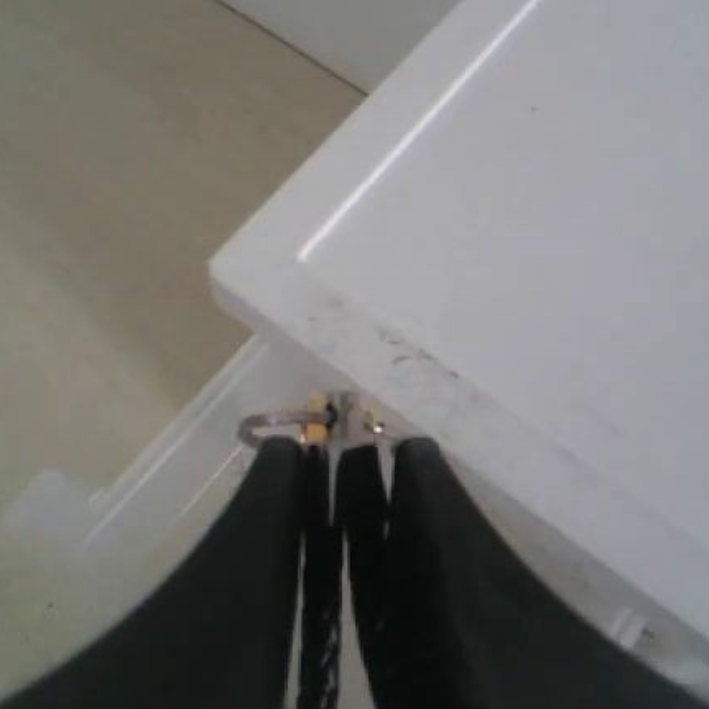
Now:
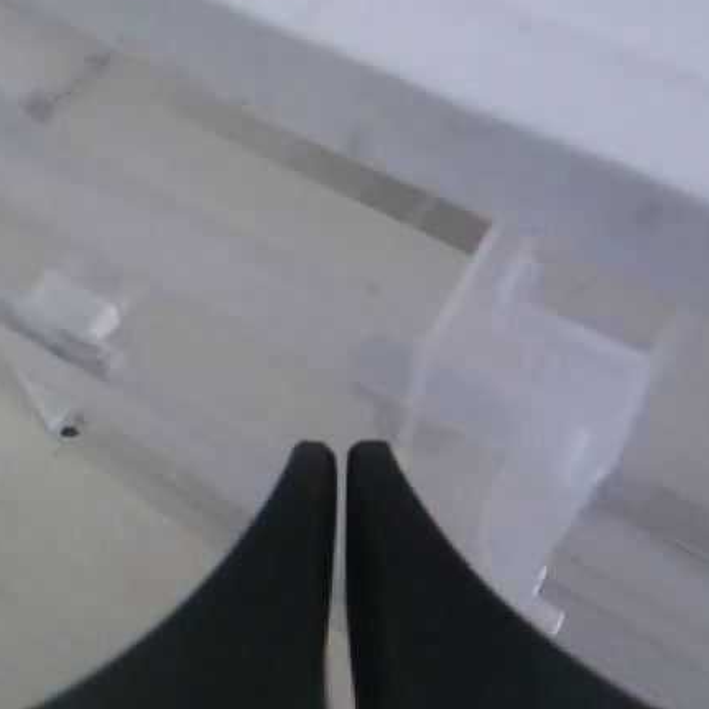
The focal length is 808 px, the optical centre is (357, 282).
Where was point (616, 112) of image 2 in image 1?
out of view
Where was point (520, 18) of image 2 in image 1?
[671, 521]
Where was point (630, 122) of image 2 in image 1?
out of view
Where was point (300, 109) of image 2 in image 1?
[552, 542]
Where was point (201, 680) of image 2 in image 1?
on the gripper
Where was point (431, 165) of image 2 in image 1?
[619, 591]
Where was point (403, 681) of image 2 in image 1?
on the gripper
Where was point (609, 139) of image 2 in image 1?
out of view
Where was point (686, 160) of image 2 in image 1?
out of view
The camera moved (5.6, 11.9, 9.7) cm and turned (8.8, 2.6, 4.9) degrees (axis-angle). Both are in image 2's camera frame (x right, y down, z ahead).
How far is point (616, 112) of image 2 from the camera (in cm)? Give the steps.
In image 1: out of view, so can't triangulate
Estimated depth ≈ 9.2 cm
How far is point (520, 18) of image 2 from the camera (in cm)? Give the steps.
In image 1: (671, 521)
Lens distortion: small
With the camera's turn undone = (671, 521) rotated by (-8.8, -2.6, -4.9) degrees = (671, 630)
Disparity in y = 630 - 18 = 612 px
Pixels from centre = 630 - 282 = 348 px
Depth = (focal length × move down - pixels from centre × move ahead) / disparity = (808 × 11.9 - 348 × 9.7) / 612 = (9615.2 - 3375.6) / 612 = 6239.6 / 612 = 10.2 cm
